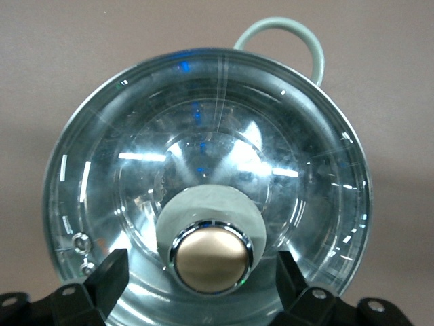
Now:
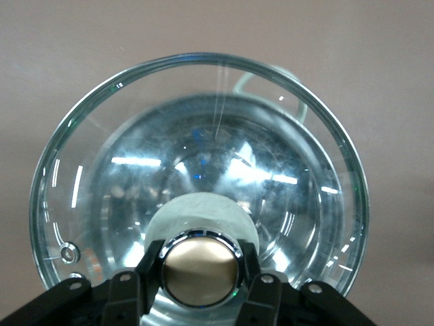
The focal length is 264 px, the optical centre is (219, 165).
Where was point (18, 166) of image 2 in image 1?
out of view
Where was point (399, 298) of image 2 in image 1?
[420, 294]
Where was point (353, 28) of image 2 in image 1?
out of view
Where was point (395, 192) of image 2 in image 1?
[419, 177]
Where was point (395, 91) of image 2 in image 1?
[422, 59]
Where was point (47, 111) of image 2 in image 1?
[21, 87]
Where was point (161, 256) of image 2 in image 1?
moved
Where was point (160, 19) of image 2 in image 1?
out of view
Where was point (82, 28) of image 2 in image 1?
out of view
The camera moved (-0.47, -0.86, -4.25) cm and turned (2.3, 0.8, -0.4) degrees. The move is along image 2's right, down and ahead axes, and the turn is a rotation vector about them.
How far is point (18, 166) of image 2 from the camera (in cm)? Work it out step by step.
Match in image 1: out of view, so can't triangulate
Depth by eye ≈ 34.8 cm
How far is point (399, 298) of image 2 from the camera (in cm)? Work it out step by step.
Match in image 1: (420, 294)
Lens distortion: small
Without the rotation = (420, 294) rotated by (-2.3, -0.8, 0.4) degrees = (417, 307)
Parallax in x = 417 − 399 = 18 px
Pixels from centre = 417 − 219 = 198 px
Depth = (focal length × move right − pixels from centre × move ahead) / parallax = (264 × (-0.47) − 198 × (-4.25)) / 18 = (-124.08 − (-841.5)) / 18 = 717.42 / 18 = 39.9 cm
